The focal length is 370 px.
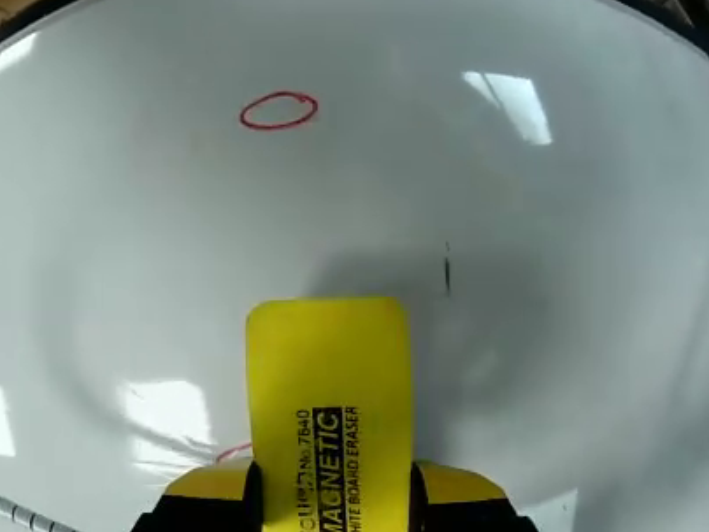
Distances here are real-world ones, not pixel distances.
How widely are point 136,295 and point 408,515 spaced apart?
0.146 meters

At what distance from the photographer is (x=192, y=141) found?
6.39 inches

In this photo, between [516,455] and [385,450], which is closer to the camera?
[385,450]

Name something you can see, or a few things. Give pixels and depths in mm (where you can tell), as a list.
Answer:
- red ring (279, 111)
- small dark tick (448, 273): 164 mm
- yellow eraser (329, 401): 92 mm
- short red stroke (230, 450)

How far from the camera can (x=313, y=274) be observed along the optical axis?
15.9cm

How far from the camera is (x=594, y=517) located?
155 millimetres

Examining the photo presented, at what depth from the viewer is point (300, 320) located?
98mm

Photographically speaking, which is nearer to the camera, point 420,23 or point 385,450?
point 385,450

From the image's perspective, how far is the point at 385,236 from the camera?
0.164 meters

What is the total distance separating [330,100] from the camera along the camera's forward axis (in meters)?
0.171

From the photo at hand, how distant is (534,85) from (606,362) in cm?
16.4

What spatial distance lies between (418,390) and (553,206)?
11.8 cm

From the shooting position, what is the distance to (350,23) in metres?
0.179

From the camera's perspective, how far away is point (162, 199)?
0.517ft

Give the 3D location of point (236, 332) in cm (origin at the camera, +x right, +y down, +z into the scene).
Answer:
(-5.1, 2.8, 15.3)

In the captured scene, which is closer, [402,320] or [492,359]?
[402,320]

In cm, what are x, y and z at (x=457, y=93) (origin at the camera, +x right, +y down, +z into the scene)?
(5.5, -9.3, 17.8)

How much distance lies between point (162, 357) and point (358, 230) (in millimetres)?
106
